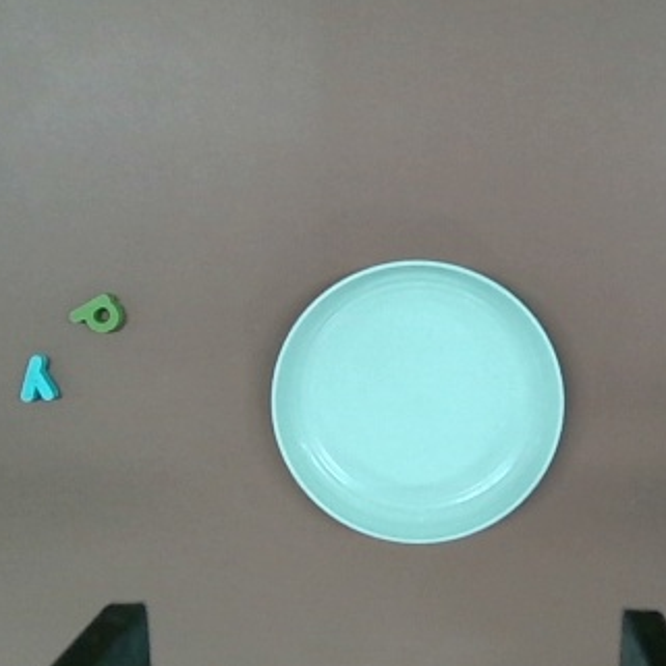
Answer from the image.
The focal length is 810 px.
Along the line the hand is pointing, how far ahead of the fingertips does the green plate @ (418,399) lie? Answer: About 403 millimetres.
